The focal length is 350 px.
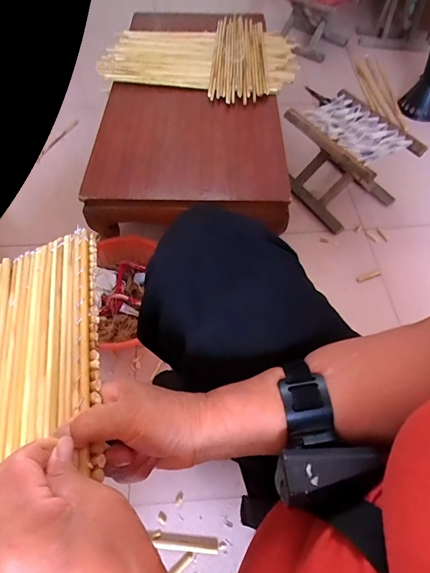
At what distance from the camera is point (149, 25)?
119.7cm

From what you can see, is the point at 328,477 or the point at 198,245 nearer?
the point at 328,477

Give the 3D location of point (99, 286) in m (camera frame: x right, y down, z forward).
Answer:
(-0.258, -0.001, 0.793)

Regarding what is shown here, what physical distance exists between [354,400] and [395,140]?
0.796m

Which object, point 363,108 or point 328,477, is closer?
point 328,477

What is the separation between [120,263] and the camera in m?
0.828

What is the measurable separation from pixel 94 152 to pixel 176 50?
52.5 centimetres

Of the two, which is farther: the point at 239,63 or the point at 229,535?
the point at 239,63

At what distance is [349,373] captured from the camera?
278 millimetres

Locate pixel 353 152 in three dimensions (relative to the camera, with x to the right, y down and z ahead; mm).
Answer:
(328, -316, 836)

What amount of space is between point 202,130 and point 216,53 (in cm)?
34.4

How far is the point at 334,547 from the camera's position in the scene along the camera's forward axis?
0.221 metres

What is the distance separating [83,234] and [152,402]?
0.181 m

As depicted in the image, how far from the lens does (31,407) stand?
0.925ft

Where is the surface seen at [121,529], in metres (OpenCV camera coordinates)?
(-0.048, 0.126, 0.183)

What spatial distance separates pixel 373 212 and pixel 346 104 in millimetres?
301

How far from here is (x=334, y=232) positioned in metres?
0.936

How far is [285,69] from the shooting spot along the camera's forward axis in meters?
1.015

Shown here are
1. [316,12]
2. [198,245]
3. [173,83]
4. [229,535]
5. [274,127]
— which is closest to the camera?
[198,245]

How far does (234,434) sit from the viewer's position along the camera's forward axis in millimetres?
269

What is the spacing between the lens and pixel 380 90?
1458 millimetres

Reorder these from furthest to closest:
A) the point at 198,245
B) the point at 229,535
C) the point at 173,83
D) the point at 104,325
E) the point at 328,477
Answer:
the point at 173,83 → the point at 104,325 → the point at 229,535 → the point at 198,245 → the point at 328,477

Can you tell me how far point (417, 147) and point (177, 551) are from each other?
97.6 centimetres
